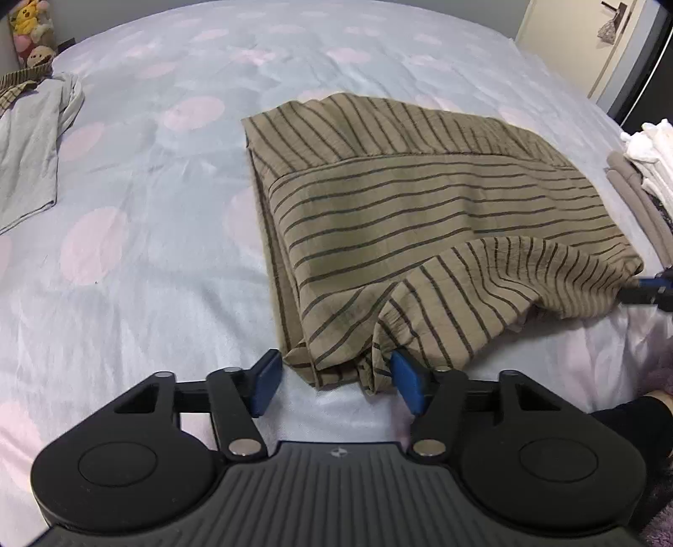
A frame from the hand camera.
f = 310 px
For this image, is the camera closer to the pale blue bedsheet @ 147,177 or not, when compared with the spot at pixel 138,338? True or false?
False

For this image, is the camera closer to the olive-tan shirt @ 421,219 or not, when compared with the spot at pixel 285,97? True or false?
True

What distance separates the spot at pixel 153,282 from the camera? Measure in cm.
Around 16.7 cm

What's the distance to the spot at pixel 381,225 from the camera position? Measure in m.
Around 0.174 m

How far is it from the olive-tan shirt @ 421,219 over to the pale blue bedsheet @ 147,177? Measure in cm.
Around 21.1 cm

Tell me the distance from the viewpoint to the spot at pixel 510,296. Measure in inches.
Around 6.2 in

